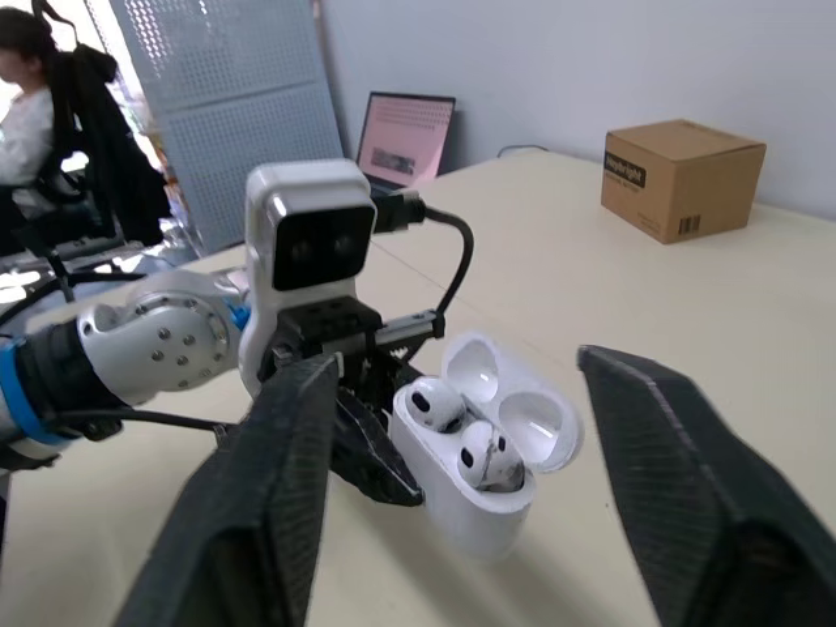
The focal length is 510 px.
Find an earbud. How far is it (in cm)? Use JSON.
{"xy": [491, 466], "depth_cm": 13.6}
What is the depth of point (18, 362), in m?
0.255
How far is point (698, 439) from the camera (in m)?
0.066
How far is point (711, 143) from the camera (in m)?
0.566
